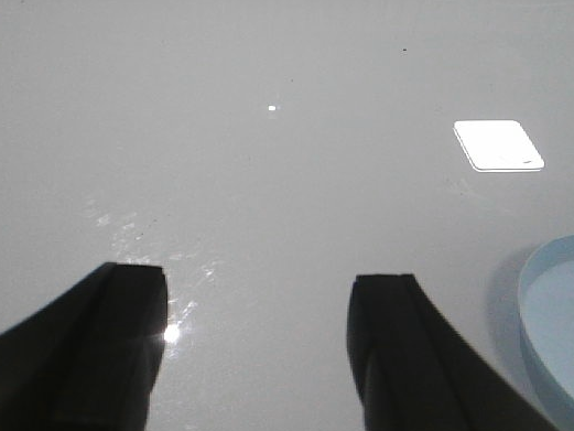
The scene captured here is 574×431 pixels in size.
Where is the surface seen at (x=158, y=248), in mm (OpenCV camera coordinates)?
(-106, 27, 444)

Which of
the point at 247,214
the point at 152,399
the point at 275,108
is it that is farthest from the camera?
the point at 275,108

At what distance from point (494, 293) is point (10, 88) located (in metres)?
0.524

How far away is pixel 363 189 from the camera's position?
20.06 inches

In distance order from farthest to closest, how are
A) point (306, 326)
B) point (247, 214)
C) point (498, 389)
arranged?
1. point (247, 214)
2. point (306, 326)
3. point (498, 389)

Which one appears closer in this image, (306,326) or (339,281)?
(306,326)

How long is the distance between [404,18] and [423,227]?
1.296 feet

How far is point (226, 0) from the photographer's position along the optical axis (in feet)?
2.480

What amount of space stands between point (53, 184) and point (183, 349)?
0.210 meters

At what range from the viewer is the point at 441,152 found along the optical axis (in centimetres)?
55.4

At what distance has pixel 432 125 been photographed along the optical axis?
23.02 inches

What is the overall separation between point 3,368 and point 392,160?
493 mm

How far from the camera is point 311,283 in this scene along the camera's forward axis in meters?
0.432

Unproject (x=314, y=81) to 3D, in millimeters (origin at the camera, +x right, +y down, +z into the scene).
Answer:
(33, -158, 630)

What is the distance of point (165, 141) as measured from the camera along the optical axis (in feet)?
1.759

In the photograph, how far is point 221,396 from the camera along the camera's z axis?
0.365 meters

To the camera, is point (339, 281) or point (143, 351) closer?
point (143, 351)

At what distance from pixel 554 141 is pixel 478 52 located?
18.2 centimetres

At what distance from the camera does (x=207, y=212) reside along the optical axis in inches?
18.73

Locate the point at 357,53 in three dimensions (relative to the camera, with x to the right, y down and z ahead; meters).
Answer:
(0.089, -0.205, 0.679)

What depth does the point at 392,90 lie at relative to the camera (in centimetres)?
62.6

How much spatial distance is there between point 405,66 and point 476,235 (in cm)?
27.2

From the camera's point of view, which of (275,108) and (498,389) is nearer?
(498,389)
